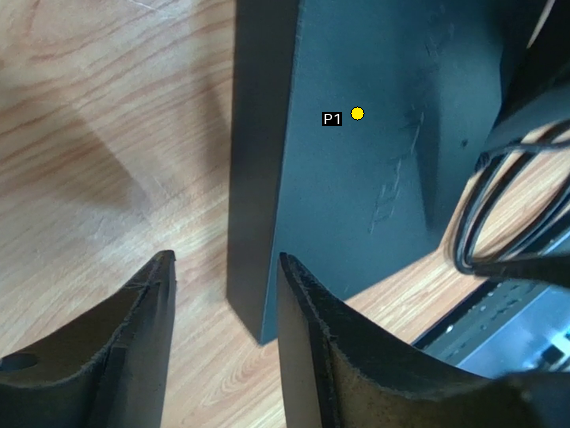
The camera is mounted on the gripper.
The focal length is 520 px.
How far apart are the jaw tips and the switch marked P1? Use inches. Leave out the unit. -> 2.2
